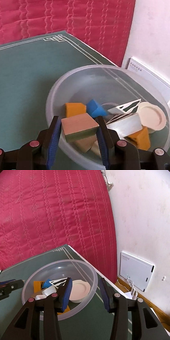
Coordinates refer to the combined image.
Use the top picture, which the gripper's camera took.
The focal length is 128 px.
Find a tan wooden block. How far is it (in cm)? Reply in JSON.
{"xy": [79, 127], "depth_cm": 11.2}
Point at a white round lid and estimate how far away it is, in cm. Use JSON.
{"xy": [153, 116], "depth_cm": 19.7}
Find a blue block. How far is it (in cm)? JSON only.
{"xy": [95, 108], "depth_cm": 20.2}
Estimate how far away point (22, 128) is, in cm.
18.4
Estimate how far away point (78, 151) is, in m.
0.162
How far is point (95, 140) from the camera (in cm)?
16.5
